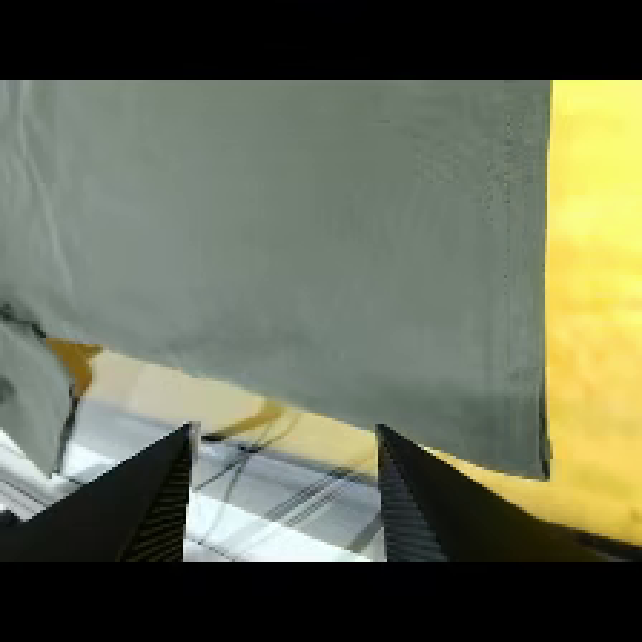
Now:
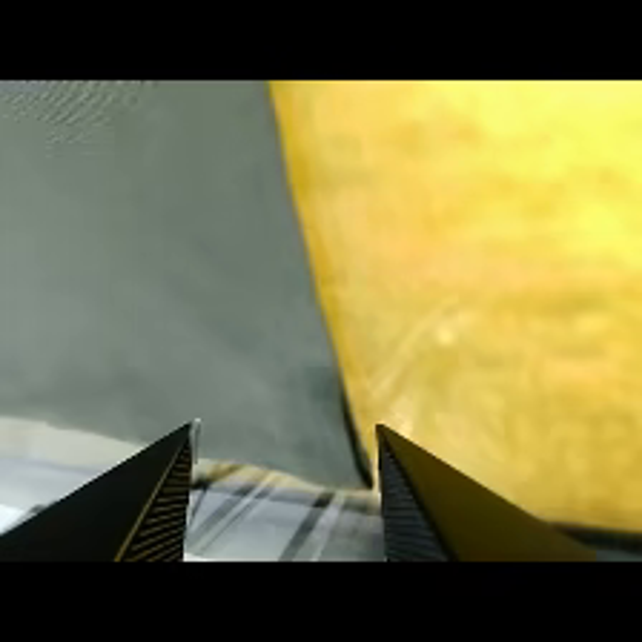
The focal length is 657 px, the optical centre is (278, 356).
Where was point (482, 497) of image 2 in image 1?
on the gripper
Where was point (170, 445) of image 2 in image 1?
on the gripper
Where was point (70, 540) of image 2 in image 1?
on the gripper
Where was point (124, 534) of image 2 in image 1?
on the gripper
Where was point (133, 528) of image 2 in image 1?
on the gripper
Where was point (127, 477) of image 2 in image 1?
on the gripper
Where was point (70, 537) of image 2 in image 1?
on the gripper
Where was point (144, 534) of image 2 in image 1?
on the gripper
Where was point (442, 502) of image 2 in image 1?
on the gripper
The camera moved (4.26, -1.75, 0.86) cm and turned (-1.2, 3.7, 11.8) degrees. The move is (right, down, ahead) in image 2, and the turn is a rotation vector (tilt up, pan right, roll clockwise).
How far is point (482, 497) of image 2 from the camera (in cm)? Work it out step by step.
In image 1: it moves with the camera, so can't triangulate
Depth ≈ 14.7 cm
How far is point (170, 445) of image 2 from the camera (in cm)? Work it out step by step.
In image 1: it moves with the camera, so can't triangulate
Depth ≈ 17.8 cm
